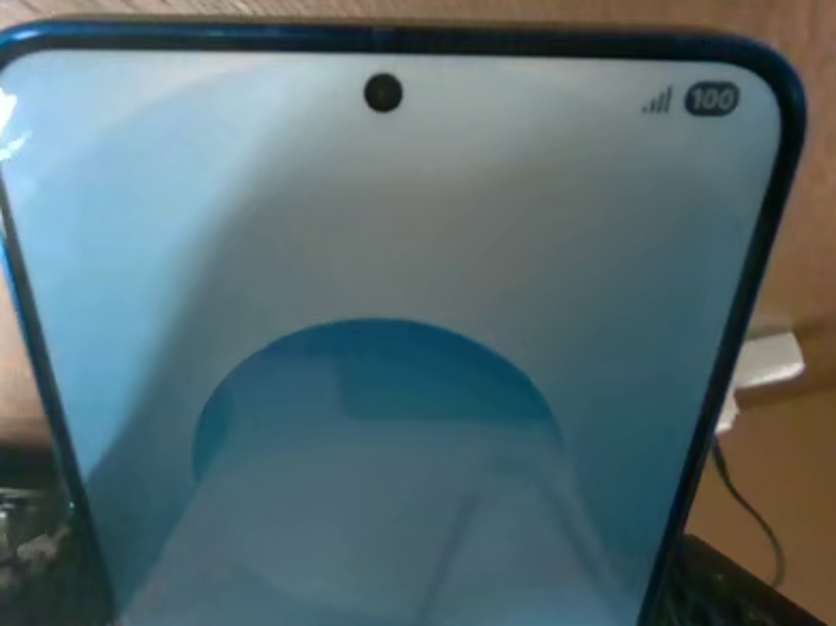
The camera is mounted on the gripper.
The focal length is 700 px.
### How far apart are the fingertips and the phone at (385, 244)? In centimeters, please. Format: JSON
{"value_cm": 5.0}

